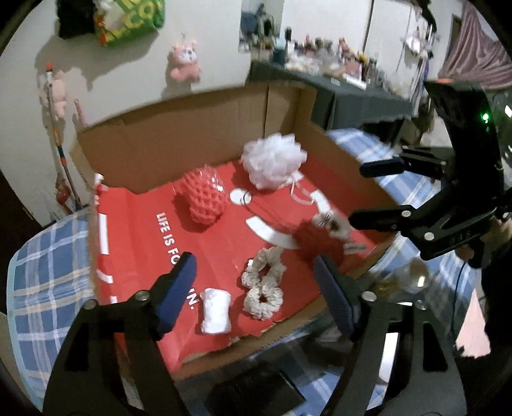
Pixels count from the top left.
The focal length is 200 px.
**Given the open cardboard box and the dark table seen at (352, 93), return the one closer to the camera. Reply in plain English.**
Out of the open cardboard box and the dark table, closest to the camera is the open cardboard box.

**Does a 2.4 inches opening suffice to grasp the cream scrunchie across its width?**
yes

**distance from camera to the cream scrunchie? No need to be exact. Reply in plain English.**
The camera is separated from the cream scrunchie by 7 inches.

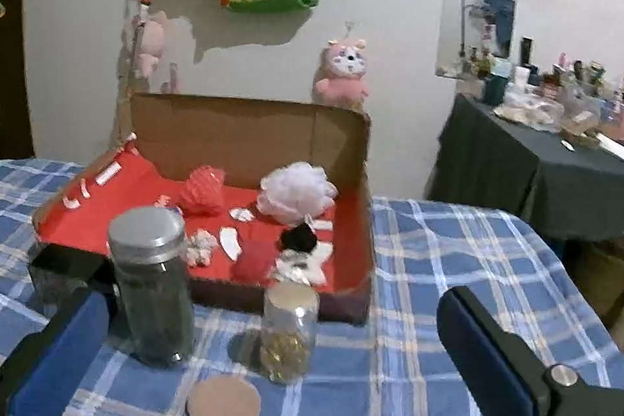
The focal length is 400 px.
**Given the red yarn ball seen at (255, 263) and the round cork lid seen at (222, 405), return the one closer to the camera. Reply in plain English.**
Out of the red yarn ball seen at (255, 263) and the round cork lid seen at (222, 405), closest to the camera is the round cork lid.

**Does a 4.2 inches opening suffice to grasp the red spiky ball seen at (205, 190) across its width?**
yes

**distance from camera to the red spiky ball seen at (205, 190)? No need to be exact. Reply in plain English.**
The camera is separated from the red spiky ball seen at (205, 190) by 20 inches.

